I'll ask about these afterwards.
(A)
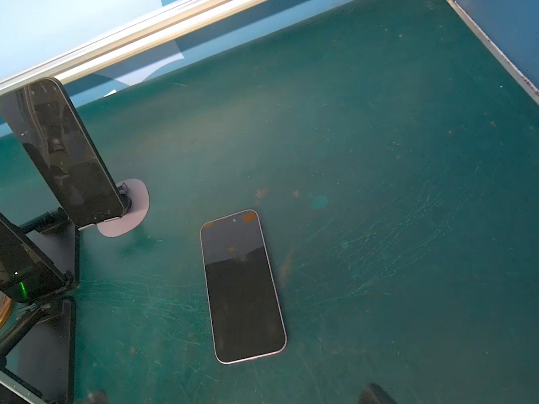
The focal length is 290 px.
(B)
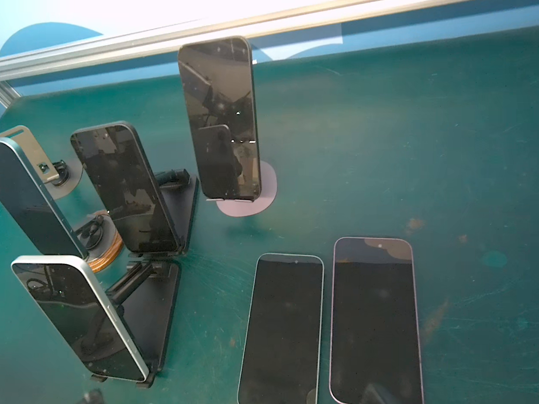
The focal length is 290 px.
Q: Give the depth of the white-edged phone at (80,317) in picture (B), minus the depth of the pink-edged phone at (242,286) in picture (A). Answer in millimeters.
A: -56 millimeters
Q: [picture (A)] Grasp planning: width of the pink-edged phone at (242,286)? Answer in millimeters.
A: ~71 millimeters
